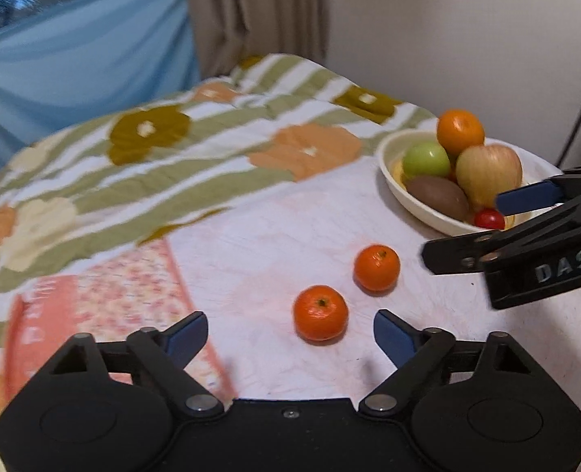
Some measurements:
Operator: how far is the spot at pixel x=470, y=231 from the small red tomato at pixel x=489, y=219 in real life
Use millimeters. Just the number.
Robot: 38
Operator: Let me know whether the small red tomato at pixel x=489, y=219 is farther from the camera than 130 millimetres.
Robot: yes
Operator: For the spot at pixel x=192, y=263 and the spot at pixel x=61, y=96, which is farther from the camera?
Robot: spot at pixel x=61, y=96
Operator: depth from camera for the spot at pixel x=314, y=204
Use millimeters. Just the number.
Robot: 303
